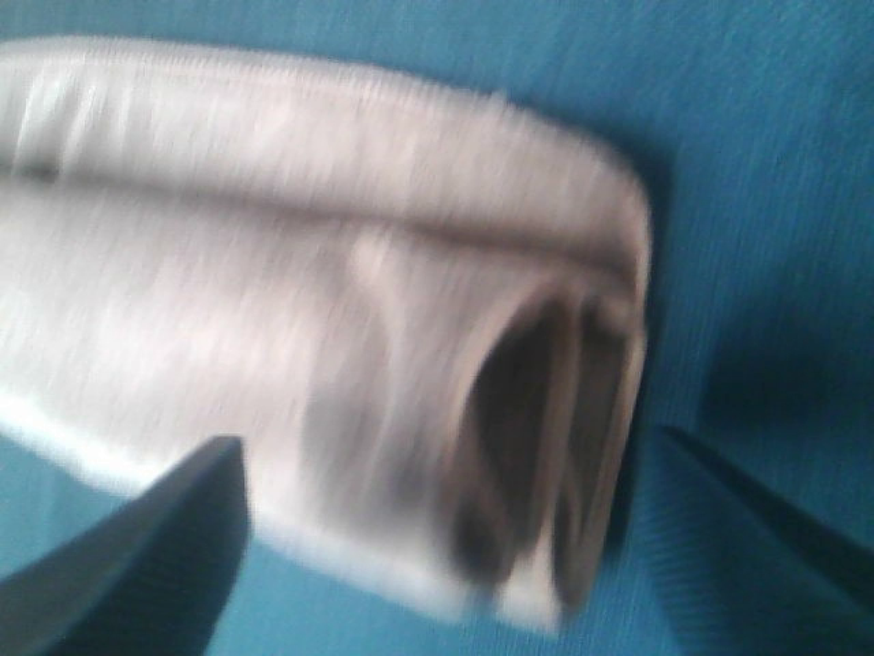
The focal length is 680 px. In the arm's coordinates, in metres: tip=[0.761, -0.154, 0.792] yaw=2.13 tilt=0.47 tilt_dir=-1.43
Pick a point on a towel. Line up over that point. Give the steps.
Towel: at (343, 343)
Spot straight below the gripper: (438, 482)
Gap right in the picture ≈ -0.020 m
Gap up in the picture ≈ 0.022 m
Picture right, in the arm's axes = (cos(yaw), sin(yaw)) = (cos(2.13), sin(2.13)) = (-0.531, 0.848)
Picture up, in the arm's axes = (-sin(yaw), cos(yaw)) = (-0.848, -0.531)
Move = gap right · picture right + gap up · picture up = -0.020 · (-0.531, 0.848) + 0.022 · (-0.848, -0.531) = (-0.008, -0.029) m
New position = tip + move = (0.761, -0.154) + (-0.008, -0.029) = (0.753, -0.183) m
Distance to move = √((-0.008)² + (-0.029)²) = 0.030 m
Lined up to begin with (within 0.02 m)? 0.030 ≥ 0.02, so no
